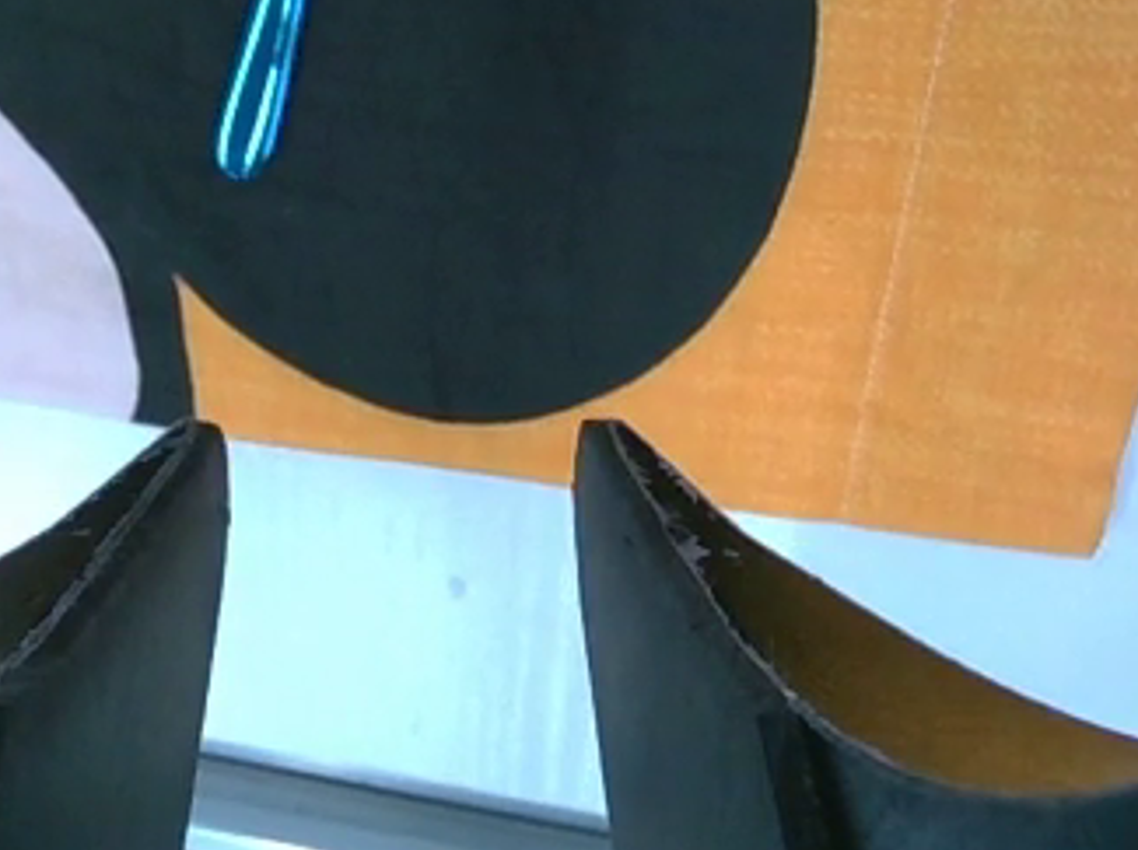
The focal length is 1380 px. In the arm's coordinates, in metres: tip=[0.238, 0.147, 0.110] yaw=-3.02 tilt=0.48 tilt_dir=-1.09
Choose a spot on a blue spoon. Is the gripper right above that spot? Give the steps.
Blue spoon: pixel (278, 12)
Spot straight below the gripper: (504, 142)
Offset right in the image ≈ -0.039 m
Offset up in the image ≈ 0.021 m
Image right, in the arm's axes = (cos(yaw), sin(yaw)) = (cos(-3.02), sin(-3.02)) = (-0.993, -0.121)
Image up, in the arm's axes = (-sin(yaw), cos(yaw)) = (0.121, -0.993)
Move = offset right · image right + offset up · image up = -0.039 · (-0.993, -0.121) + 0.021 · (0.121, -0.993) = (0.041, -0.016) m
New position = tip + move = (0.238, 0.147) + (0.041, -0.016) = (0.279, 0.131) m
Length of the move = √(0.041² + (-0.016)²) = 0.044 m
Lined up (within 0.02 m)? 0.044 ≥ 0.02, so no
